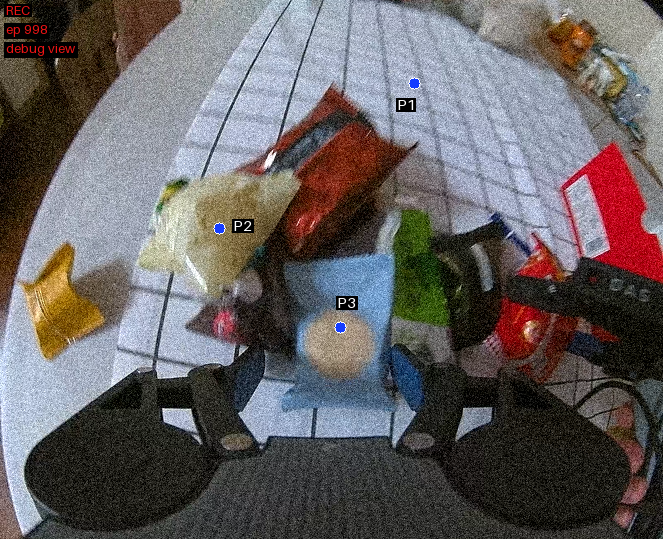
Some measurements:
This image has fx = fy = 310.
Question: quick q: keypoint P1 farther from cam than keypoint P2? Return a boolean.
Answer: true

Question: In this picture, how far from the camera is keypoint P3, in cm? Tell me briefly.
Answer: The estimated depth of keypoint P3 from the camera is 15.5 cm.

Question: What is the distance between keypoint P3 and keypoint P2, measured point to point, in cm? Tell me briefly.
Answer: As the crow flies, keypoint P3 to keypoint P2 is 7.7 cm.

